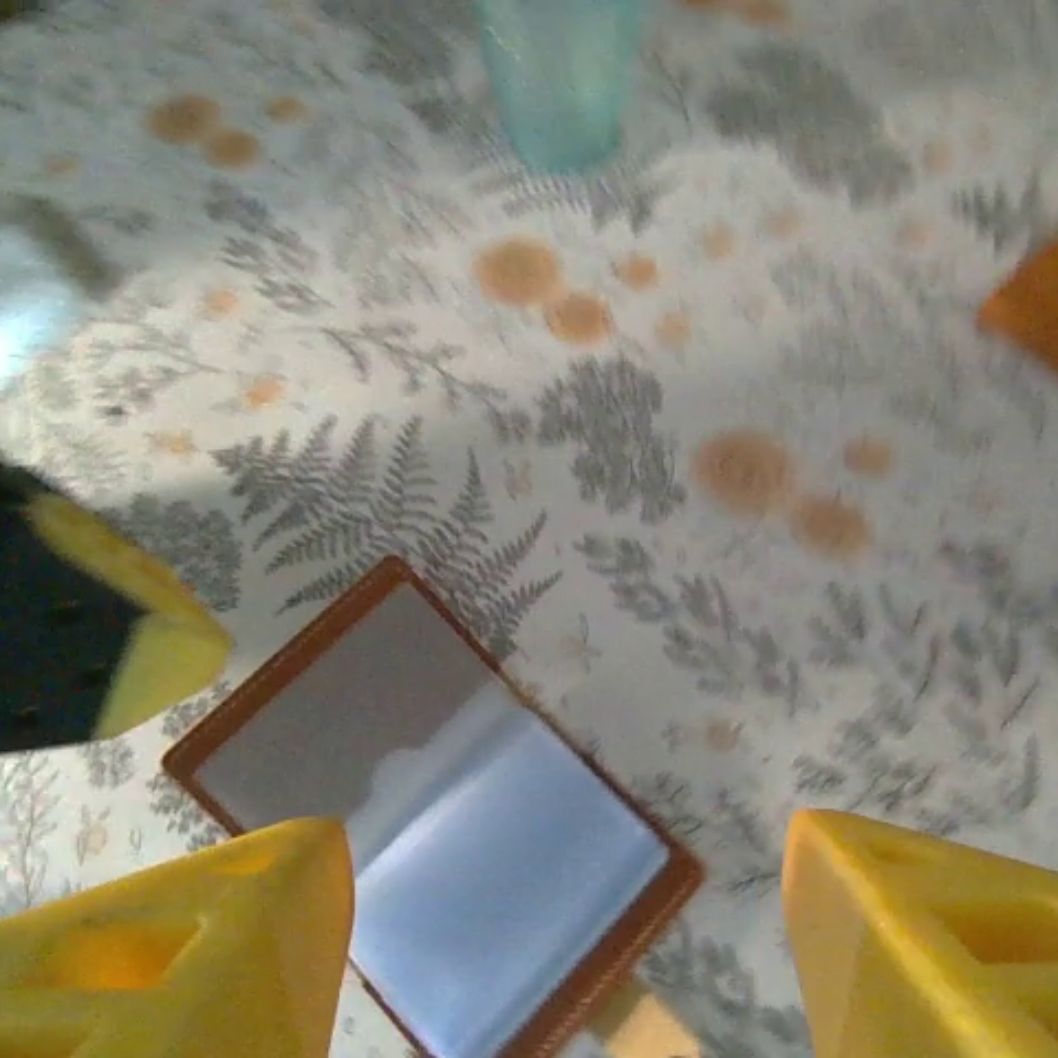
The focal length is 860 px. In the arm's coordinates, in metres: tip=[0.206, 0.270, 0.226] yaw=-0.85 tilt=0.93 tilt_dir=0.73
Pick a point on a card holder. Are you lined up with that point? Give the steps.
Card holder: at (514, 880)
Going straight down, the gripper lands at: (574, 941)
Error right in the image ≈ -0.019 m
Error up in the image ≈ 0.019 m
Image right, in the arm's axes = (cos(yaw), sin(yaw)) = (cos(-0.85), sin(-0.85)) = (0.660, -0.751)
Image up, in the arm's axes = (-sin(yaw), cos(yaw)) = (0.751, 0.660)
Move = error right × image right + error up × image up = -0.019 × (0.660, -0.751) + 0.019 × (0.751, 0.660) = (0.002, 0.027) m
Target = tip + move = (0.206, 0.270) + (0.002, 0.027) = (0.208, 0.297) m
Length of the move = √(0.002² + 0.027²) = 0.027 m
Lined up (within 0.02 m)? 0.027 ≥ 0.02, so no
